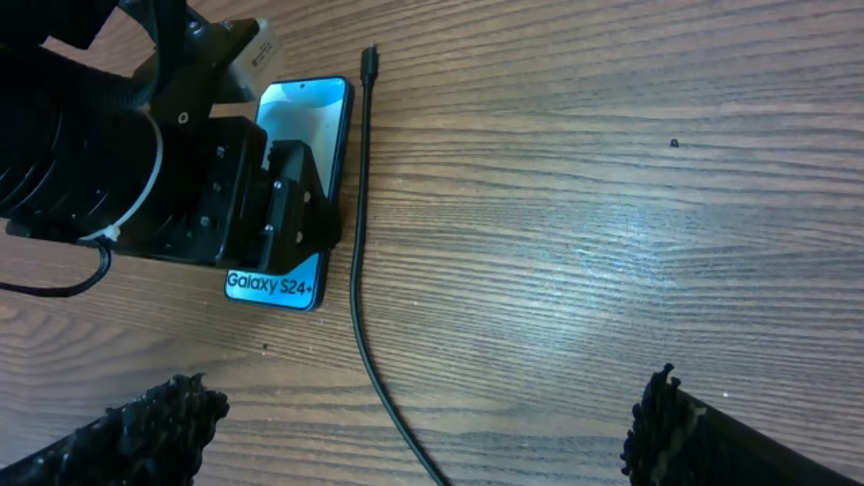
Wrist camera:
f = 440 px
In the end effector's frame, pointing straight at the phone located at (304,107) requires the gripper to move up.
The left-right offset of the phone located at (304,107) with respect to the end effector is 86 mm to the left.
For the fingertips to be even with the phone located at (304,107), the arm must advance 237 mm.
